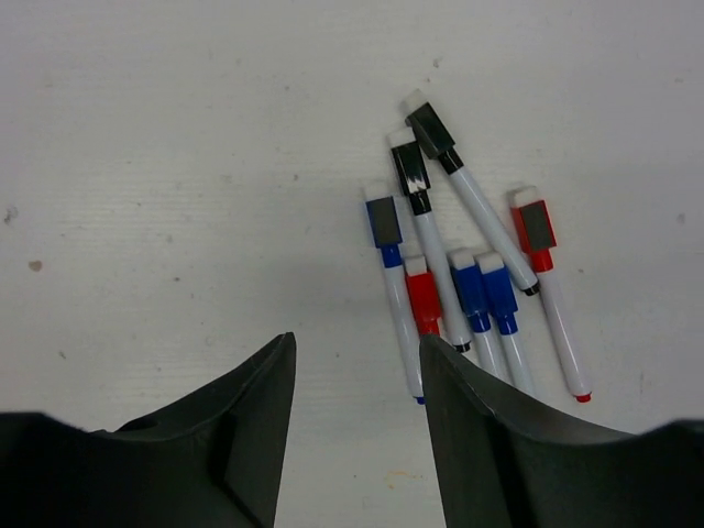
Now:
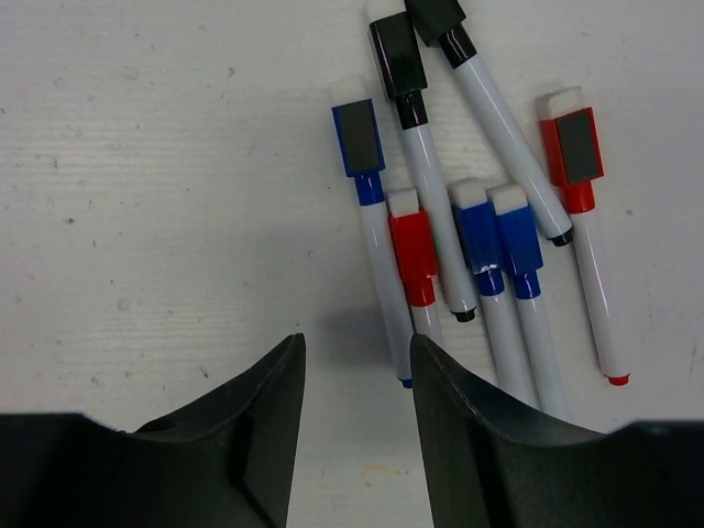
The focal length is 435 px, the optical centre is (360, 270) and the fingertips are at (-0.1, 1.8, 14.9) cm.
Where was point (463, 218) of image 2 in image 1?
[458, 276]
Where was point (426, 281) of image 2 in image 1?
[432, 322]
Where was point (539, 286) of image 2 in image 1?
[516, 325]
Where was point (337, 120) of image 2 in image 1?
[369, 210]
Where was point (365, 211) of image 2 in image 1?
[388, 272]
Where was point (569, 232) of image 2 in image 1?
[536, 285]
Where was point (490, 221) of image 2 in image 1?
[477, 278]
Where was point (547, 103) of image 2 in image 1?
[513, 198]
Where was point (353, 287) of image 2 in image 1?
[379, 327]
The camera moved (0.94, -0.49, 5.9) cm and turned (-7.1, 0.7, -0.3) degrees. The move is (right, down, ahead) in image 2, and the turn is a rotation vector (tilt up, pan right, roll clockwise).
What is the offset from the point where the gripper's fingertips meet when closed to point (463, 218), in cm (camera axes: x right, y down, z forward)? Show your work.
Match in image 1: (458, 276)
Lens distortion: small
Without the rotation = (458, 276) rotated by (7.1, -0.7, 0.3) degrees = (453, 222)
Disparity in x = 453 - 463 = -10 px
Pixels from centre = 453 - 360 = 93 px
Depth = (focal length * move right - pixels from centre * move ahead) / disparity = (435 * 0.94 - 93 * 5.9) / (-10) = (408.9 - 548.7) / (-10) = -139.8 / (-10) = 14.0 cm
Right of the camera = (x - centre x) * depth / focal length = (463 - 360) * 14.0 / 435 = 3.3 cm
Down from the camera = (y - centre y) * depth / focal length = (218 - 270) * 14.0 / 435 = -1.7 cm
Offset = (right, down, depth) - fingertips = (3.3, -1.7, 14.0) - (-0.1, 1.8, 14.9) = (3.4, -3.5, -0.9) cm
Between the fingers? no
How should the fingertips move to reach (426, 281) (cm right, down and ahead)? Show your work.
Match in image 1: (432, 322)
Lens distortion: small
Without the rotation = (432, 322) rotated by (7.1, -0.7, 0.3) degrees = (426, 268)
Disparity in y = 268 - 281 = -13 px
Pixels from centre = 268 - 270 = -2 px
Depth = (focal length * move down - pixels from centre * move ahead) / disparity = (435 * (-0.49) - (-2) * 5.9) / (-13) = (-213.15 - (-11.8)) / (-13) = -201.35 / (-13) = 15.5 cm
Right of the camera = (x - centre x) * depth / focal length = (426 - 360) * 15.5 / 435 = 2.4 cm
Down from the camera = (y - centre y) * depth / focal length = (281 - 270) * 15.5 / 435 = 0.4 cm
Offset = (right, down, depth) - fingertips = (2.4, 0.4, 15.5) - (-0.1, 1.8, 14.9) = (2.5, -1.4, 0.6) cm
Between the fingers? maybe
